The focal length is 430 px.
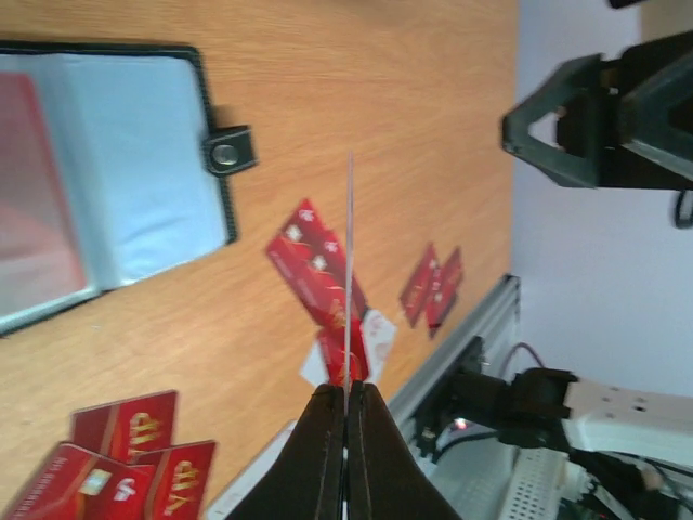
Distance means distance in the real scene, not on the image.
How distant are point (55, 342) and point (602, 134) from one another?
0.919ft

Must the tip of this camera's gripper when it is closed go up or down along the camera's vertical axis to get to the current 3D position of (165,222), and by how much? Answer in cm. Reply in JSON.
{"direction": "up", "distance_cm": 5.0}

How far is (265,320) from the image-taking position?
11.00 inches

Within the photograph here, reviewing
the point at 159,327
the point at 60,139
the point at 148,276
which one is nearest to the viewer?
the point at 60,139

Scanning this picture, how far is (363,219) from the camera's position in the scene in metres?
0.355

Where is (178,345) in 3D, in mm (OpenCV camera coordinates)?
(-89, 48, 229)

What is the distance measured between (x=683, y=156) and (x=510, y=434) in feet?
1.356

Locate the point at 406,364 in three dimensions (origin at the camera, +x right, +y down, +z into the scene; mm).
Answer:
(68, 116, 457)

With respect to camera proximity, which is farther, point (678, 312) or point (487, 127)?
point (678, 312)

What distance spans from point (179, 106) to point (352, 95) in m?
0.158

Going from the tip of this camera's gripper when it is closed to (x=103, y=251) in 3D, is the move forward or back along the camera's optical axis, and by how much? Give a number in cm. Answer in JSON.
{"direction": "forward", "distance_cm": 8.5}

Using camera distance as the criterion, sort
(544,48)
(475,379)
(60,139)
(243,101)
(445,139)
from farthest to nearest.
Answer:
(544,48) → (475,379) → (445,139) → (243,101) → (60,139)

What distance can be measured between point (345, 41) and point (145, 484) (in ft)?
1.018

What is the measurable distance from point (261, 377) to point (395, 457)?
235 mm

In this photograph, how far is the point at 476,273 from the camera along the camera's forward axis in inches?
23.72

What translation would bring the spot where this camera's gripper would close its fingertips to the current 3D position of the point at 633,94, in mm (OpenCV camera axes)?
(96, -87, 44)

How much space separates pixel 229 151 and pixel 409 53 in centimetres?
24.2

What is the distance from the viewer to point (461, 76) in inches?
18.84

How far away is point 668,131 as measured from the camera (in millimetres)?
144

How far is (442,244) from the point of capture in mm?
492

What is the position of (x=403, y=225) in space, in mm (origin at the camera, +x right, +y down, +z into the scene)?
(58, -30, 412)

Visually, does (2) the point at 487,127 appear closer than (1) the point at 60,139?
No

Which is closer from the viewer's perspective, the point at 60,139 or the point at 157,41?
the point at 60,139

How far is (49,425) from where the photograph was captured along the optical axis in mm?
182

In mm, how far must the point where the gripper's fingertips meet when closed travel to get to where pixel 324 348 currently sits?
242

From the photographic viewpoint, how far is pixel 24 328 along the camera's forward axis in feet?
0.541

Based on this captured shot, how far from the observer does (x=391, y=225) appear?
39.5cm
